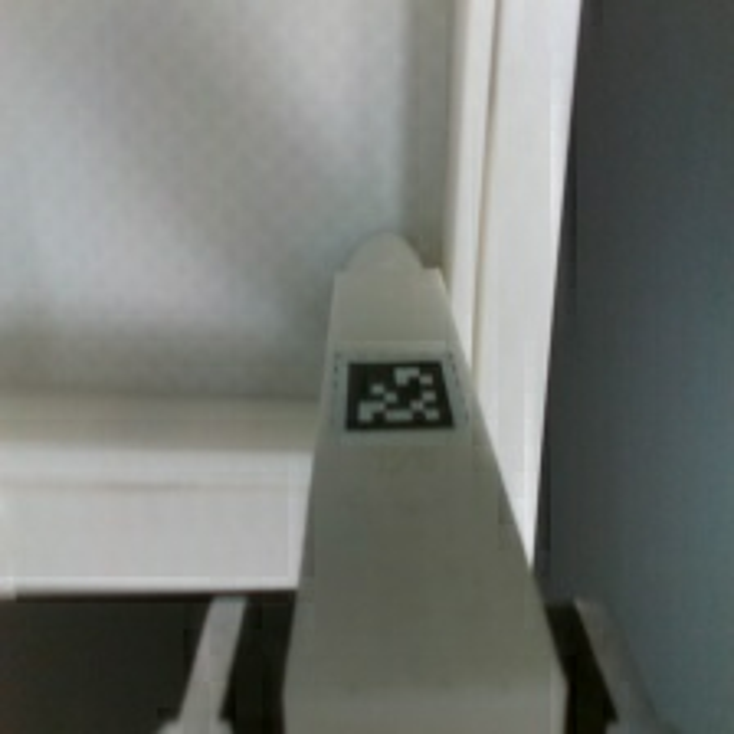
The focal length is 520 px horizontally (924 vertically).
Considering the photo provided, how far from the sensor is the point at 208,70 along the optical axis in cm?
16.8

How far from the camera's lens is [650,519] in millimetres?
203

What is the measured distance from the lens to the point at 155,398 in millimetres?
187

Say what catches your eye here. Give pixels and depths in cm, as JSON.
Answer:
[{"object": "tabletop", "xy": [181, 263], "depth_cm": 17.9}]

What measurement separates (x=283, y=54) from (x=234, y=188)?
0.099ft

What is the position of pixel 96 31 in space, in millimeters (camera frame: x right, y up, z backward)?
(-87, 59, -164)

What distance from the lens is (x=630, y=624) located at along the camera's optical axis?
211 millimetres

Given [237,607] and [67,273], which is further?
[67,273]

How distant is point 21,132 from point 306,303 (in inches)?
3.82

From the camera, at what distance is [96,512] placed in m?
0.166

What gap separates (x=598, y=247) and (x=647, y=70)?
0.116 ft

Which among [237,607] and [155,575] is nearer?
[237,607]

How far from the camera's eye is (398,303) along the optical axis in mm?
127

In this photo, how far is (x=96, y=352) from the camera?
0.183 meters

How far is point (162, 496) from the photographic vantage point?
6.55 inches

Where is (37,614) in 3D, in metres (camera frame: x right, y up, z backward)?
(-0.131, -0.056, -0.203)

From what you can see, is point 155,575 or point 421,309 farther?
point 155,575

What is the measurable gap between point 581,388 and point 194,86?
14.8cm
